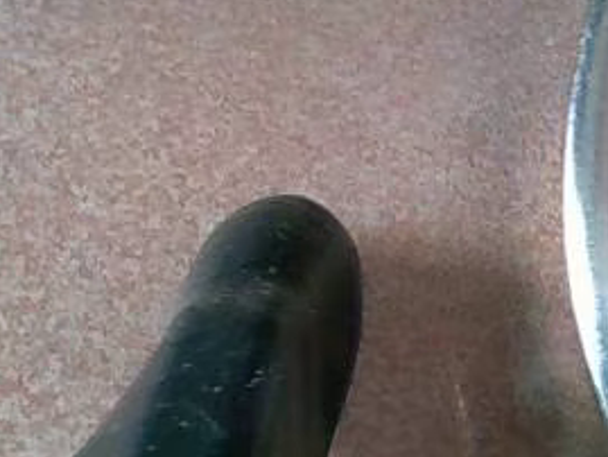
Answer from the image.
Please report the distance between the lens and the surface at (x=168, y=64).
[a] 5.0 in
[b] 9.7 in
a
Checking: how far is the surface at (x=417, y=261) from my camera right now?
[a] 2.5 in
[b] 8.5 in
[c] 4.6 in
c
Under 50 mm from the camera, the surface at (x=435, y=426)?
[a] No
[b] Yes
a
